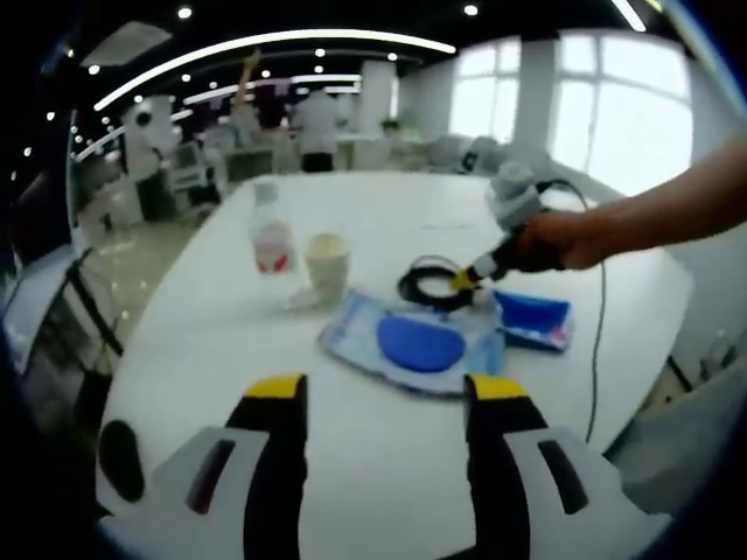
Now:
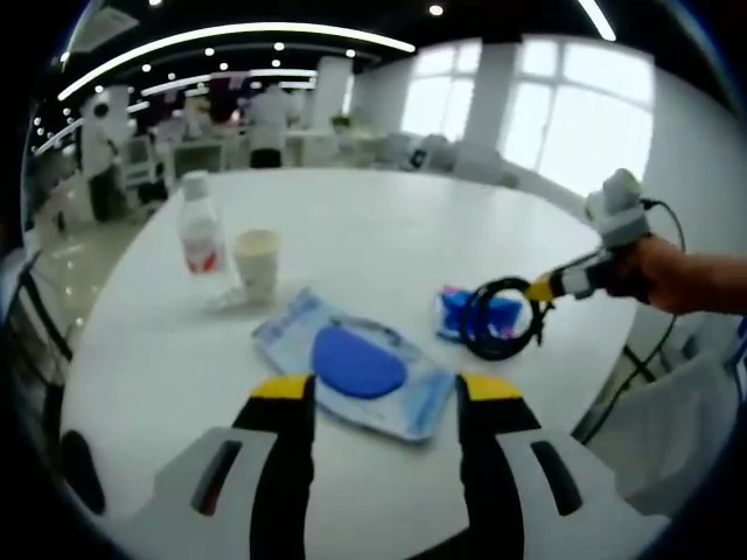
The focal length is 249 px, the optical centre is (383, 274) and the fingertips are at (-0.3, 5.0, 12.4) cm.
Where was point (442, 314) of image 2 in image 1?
[499, 312]
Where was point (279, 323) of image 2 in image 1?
[342, 323]
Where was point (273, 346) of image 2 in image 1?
[341, 344]
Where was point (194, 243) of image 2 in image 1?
[266, 244]
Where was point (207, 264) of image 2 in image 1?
[278, 264]
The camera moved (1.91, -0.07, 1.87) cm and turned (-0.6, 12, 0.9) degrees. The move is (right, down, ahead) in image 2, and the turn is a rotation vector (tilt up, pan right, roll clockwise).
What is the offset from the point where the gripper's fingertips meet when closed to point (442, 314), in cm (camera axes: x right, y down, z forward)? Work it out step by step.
In image 1: (499, 312)
Lens distortion: small
With the camera's turn undone = (499, 312) rotated by (0.6, -12, -0.9) degrees = (441, 305)
Parallax in y = 305 - 314 = -9 px, too small to triangulate
Depth by eye: about 33.1 cm
Right of the camera: about 8.1 cm
Down from the camera: about 5.4 cm
From the fingertips = (right, down, depth) - fingertips = (8.1, 5.4, 33.1) - (-0.3, 5.0, 12.4) = (8.4, 0.4, 20.7) cm
Between the fingers? no
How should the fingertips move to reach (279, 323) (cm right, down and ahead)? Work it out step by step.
In image 1: (342, 323)
Lens distortion: too large to triangulate
Depth by eye: about 26.3 cm
Right of the camera: about -11.9 cm
Down from the camera: about 5.6 cm
From the fingertips = (right, down, depth) - fingertips = (-11.9, 5.6, 26.3) - (-0.3, 5.0, 12.4) = (-11.6, 0.6, 13.9) cm
Between the fingers? no
